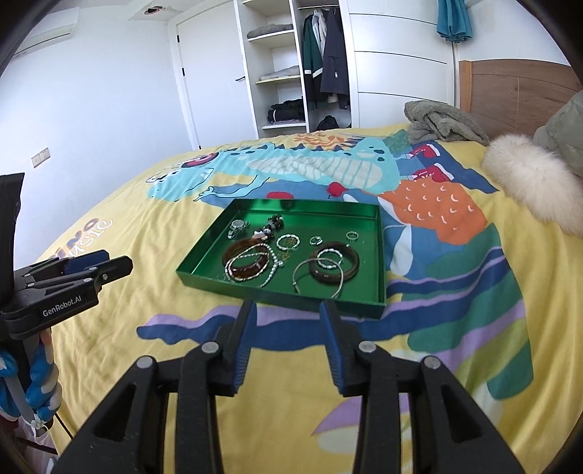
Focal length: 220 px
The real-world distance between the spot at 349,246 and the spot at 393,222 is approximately 0.094 m.
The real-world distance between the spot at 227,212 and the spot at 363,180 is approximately 0.331 m.
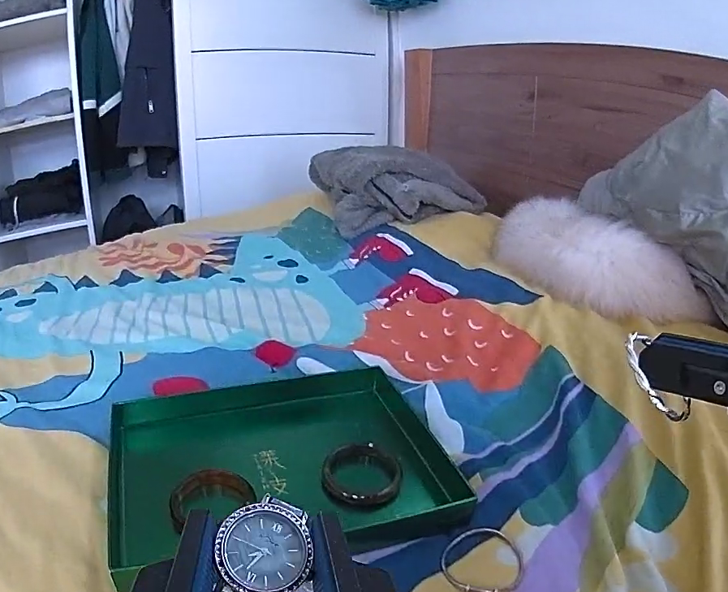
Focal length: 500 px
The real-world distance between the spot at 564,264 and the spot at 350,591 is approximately 0.608 m.
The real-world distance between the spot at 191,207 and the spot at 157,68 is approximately 0.491 m.
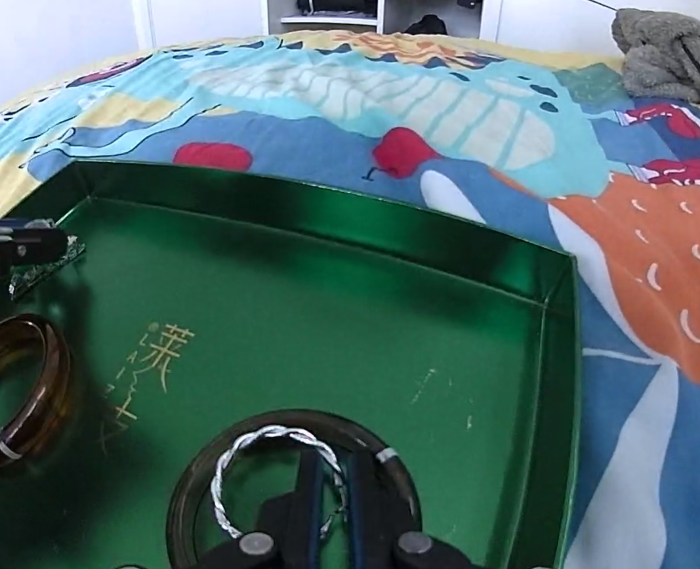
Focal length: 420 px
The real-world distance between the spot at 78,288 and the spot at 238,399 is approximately 0.116 m.
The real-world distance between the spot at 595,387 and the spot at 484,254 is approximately 0.076 m.
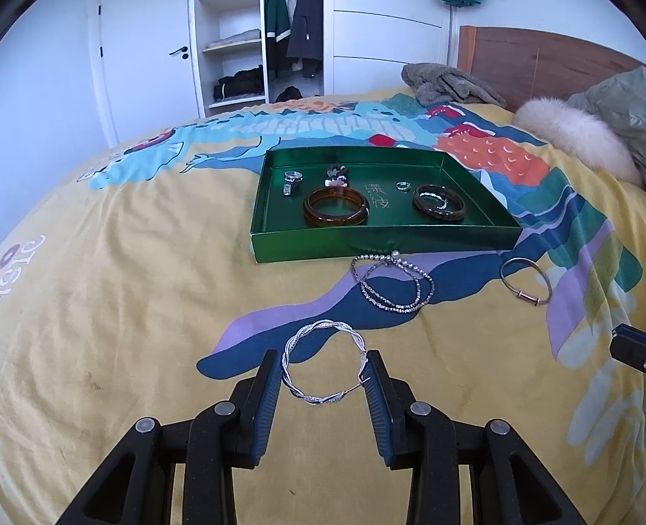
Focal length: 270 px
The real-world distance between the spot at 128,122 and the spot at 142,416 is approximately 2.510 m.
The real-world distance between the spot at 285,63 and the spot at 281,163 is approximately 1.338 m.
